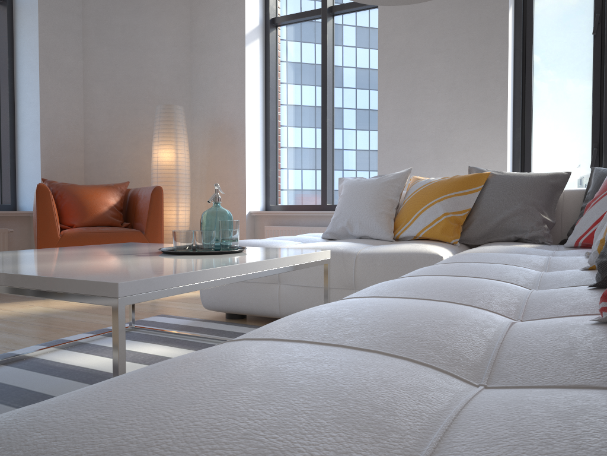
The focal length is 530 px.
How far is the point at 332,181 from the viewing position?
5024 mm

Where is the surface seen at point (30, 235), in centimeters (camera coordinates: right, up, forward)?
(-240, -7, 463)

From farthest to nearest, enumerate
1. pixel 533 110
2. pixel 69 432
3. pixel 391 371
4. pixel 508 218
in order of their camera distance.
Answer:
pixel 533 110
pixel 508 218
pixel 391 371
pixel 69 432

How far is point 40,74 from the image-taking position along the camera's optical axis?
4.53m

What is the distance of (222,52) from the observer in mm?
5013

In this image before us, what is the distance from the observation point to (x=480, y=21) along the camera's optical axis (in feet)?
12.8

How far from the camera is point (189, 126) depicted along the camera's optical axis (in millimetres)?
5213

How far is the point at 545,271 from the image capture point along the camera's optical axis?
1.72m

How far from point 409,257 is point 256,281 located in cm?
81

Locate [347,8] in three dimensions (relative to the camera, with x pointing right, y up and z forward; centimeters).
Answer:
(40, 202, 483)

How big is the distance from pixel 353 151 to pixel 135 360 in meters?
3.30

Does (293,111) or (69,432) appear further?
(293,111)

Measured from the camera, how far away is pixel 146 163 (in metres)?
5.10

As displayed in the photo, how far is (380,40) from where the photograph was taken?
428 cm

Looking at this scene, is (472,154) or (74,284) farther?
(472,154)

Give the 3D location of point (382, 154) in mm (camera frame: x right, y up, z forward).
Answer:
(643, 599, 4302)

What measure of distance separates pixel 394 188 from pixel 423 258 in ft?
2.91

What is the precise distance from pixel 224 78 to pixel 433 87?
2010 mm

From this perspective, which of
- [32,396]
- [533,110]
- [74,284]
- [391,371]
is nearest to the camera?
[391,371]

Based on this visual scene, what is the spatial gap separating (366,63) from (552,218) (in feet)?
8.69

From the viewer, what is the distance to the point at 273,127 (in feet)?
17.2

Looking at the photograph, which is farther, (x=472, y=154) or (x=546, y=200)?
(x=472, y=154)

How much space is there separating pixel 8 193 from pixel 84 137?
83 cm
